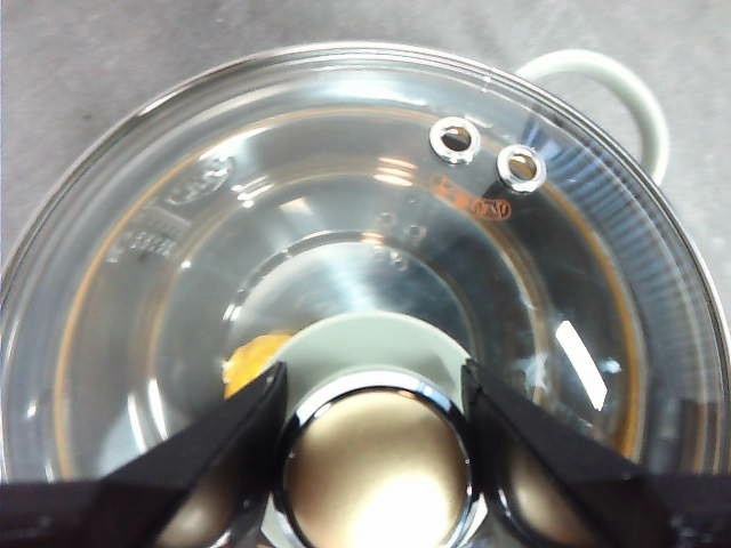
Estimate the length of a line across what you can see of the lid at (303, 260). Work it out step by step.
Actual size: about 21.2 cm
Edges: (10, 264), (696, 255)
Size in pixels = sqrt((696 - 10)^2 + (264 - 255)^2) = 686 px
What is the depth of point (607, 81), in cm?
20.5
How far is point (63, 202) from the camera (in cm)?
15.8
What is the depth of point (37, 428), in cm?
15.3
